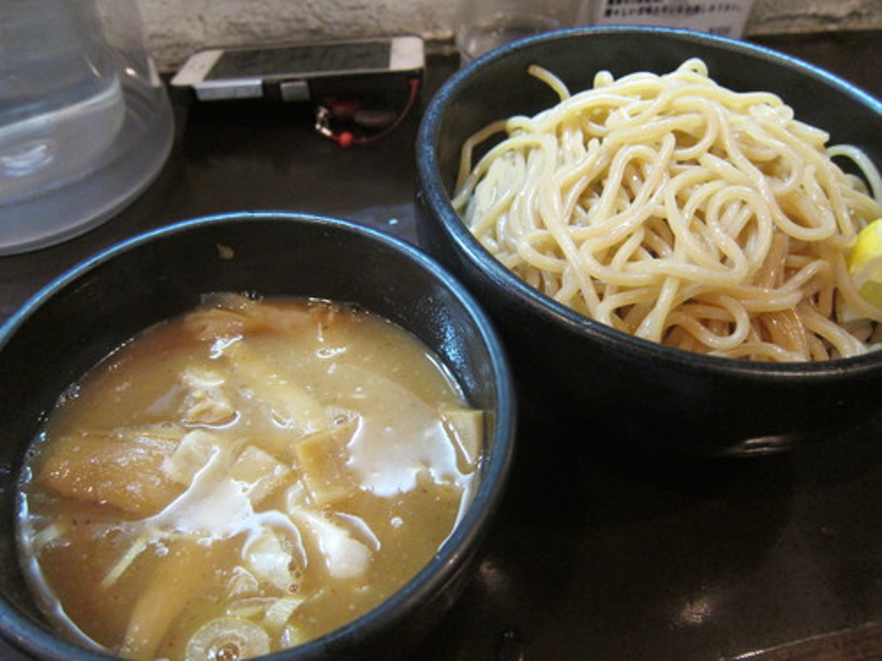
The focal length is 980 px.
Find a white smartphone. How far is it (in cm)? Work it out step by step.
Position in the image: (300, 69)
Edges: (171, 80), (424, 59)
Apparent size = √((424 − 171)² + (80 − 59)²) = 254 px
Real size ≈ 12.2 cm
Depth = focal length × real size / apparent size = 980 × 12.2 / 254 = 47.1 cm
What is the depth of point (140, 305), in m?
0.338
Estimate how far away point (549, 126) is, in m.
0.379
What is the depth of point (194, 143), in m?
0.474
